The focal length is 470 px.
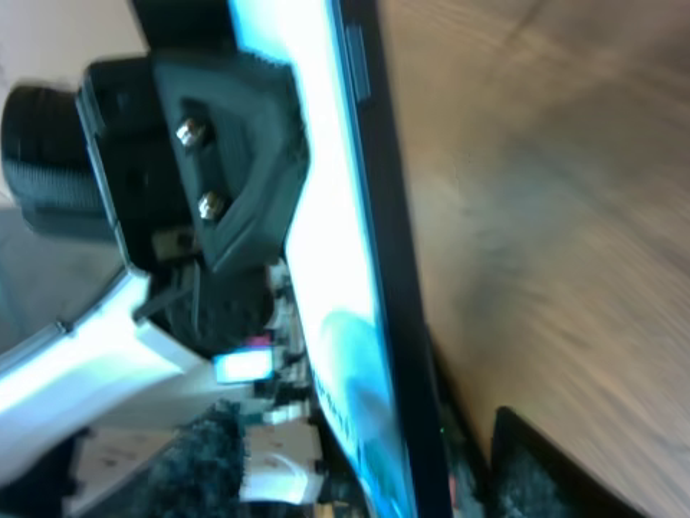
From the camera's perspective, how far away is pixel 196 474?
0.067 metres

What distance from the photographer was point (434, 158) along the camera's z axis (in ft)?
1.648

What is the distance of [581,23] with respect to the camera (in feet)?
0.862

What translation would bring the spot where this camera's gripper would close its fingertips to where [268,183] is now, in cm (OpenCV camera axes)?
(-2.3, -5.1, 0.9)

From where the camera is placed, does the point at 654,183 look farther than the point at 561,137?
No

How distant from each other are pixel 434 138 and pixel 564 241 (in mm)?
234

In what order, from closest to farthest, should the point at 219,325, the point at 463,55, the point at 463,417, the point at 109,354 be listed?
1. the point at 219,325
2. the point at 109,354
3. the point at 463,55
4. the point at 463,417

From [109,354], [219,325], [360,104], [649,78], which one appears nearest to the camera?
[360,104]

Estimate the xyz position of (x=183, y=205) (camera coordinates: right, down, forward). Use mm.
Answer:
(-53, -18, 157)

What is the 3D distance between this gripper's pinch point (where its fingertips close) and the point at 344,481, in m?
0.377

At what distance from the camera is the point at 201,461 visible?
2.76 inches

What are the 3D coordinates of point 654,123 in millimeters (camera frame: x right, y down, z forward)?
(154, -68, 220)

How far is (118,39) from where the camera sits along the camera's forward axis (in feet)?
2.229

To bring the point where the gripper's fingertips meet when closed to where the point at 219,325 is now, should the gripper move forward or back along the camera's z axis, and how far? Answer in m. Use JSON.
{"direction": "forward", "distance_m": 0.177}

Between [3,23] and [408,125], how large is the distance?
56.6 cm

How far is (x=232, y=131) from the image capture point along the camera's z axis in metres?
0.115

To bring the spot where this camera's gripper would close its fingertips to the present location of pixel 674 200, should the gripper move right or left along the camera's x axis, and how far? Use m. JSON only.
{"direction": "right", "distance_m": 0.154}

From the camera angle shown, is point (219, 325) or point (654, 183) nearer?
point (654, 183)

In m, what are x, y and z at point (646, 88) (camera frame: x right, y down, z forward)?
(0.152, -0.086, 0.224)

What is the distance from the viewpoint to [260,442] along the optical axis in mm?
428

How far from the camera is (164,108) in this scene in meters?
0.134

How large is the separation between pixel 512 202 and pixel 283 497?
32.8 cm

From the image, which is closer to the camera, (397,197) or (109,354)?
(397,197)

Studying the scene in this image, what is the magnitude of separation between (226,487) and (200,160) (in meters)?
0.083

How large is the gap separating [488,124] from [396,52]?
0.257 metres

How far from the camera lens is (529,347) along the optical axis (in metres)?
0.355
